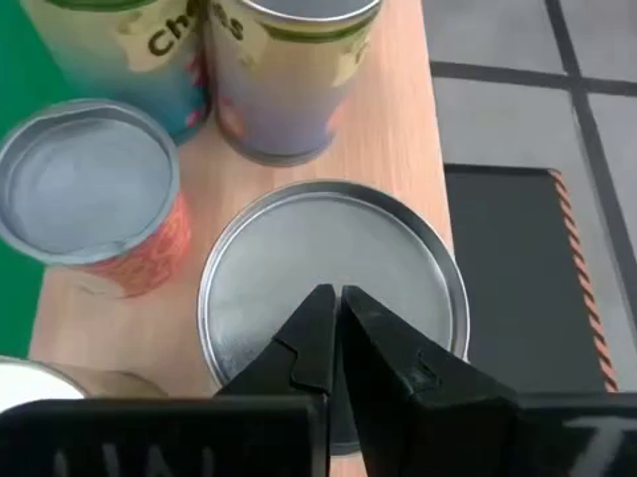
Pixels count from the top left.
Do you think the spot at pixel column 104, row 318 or the spot at pixel column 321, row 386 is closer to the camera?
Answer: the spot at pixel column 321, row 386
Quick one: depth of the spot at pixel column 53, row 289 in centimeters?
Answer: 18.4 centimetres
Estimate how far from the lens the spot at pixel column 0, row 370 is. Answer in centimeters.
Answer: 8.7 centimetres
How far back from the lens is the spot at pixel column 133, row 257 in centimeters?
Answer: 14.7 centimetres
What depth does the camera see the spot at pixel column 466, row 110 at in centimeters?
Answer: 154.0 centimetres
